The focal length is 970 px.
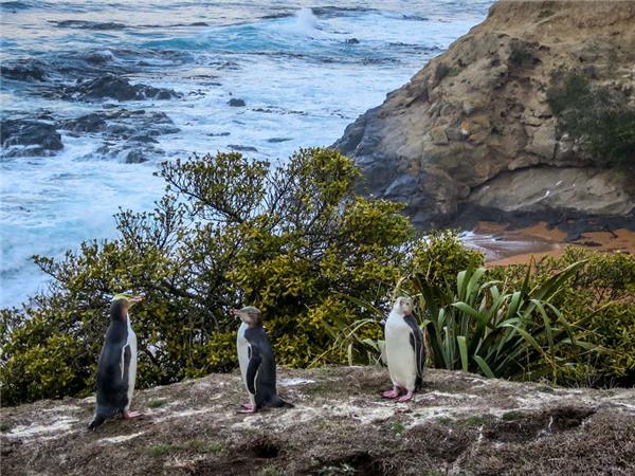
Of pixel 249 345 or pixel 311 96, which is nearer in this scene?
pixel 249 345

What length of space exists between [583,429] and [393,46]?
5187 centimetres

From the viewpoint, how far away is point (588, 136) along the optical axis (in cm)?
2253

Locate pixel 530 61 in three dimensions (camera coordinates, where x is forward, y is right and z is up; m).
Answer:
(24.72, 5.41, 4.47)

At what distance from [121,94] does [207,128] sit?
204 inches

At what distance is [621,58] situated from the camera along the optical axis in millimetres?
24109

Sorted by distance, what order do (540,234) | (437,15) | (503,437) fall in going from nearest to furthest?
(503,437)
(540,234)
(437,15)

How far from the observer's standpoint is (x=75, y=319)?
9.69m

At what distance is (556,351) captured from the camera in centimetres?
890

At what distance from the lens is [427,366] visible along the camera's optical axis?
8531 millimetres

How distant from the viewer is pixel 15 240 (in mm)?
24938

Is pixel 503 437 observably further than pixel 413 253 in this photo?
No

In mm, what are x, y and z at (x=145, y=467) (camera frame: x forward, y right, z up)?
(5828, -1029, -1371)

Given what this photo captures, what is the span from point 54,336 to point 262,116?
99.3 feet

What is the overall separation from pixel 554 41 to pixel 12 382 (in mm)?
19375

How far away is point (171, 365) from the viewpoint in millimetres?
9586

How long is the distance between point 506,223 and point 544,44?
511cm

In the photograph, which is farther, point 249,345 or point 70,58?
point 70,58

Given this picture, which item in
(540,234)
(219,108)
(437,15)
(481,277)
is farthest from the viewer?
(437,15)

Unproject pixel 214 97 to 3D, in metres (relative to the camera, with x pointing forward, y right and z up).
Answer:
(41.53, -4.40, 5.98)

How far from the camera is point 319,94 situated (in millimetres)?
43469

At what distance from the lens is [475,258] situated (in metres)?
10.1

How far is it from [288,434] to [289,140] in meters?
29.8
